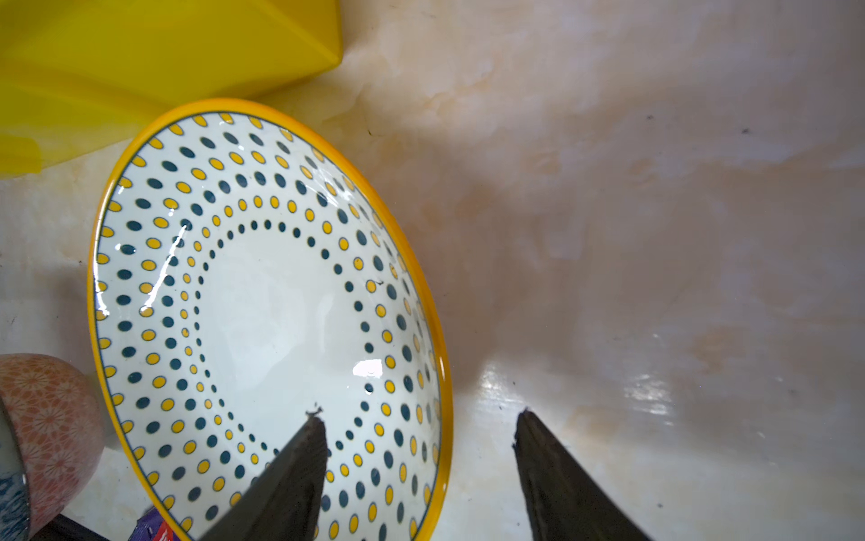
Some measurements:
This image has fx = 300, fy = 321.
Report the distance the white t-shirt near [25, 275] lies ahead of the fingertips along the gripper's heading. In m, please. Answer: white t-shirt not found
